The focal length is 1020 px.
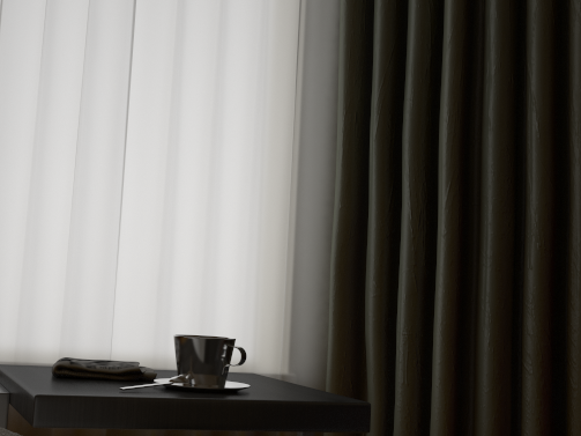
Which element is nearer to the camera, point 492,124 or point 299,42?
point 492,124

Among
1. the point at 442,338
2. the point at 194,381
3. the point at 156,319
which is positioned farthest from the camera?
the point at 156,319

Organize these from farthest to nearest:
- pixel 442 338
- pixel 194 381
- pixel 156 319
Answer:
pixel 156 319 > pixel 442 338 > pixel 194 381

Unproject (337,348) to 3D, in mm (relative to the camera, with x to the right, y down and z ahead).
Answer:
(113, 314, 2499)

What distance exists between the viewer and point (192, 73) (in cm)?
258

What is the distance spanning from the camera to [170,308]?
2502 millimetres

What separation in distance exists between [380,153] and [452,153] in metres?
0.19

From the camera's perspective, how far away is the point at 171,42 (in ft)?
8.43

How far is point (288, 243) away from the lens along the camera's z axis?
8.45ft

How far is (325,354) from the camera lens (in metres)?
2.60

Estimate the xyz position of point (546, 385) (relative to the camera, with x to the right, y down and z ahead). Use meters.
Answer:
(0.54, 0.35, 2.21)

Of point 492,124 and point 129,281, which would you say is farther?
point 129,281

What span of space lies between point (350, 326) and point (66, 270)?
702 millimetres

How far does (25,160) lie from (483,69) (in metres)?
1.12

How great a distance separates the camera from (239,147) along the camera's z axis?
2.60 m

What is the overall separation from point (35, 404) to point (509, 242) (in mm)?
1251

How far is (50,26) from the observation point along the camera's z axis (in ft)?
8.12

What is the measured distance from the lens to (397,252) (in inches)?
97.6

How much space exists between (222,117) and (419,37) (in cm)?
53

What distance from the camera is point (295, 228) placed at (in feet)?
8.45

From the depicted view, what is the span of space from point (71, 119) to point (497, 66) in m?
1.03

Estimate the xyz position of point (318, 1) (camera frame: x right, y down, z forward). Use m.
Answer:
(0.07, -0.57, 2.65)

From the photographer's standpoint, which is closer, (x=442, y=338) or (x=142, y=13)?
(x=442, y=338)
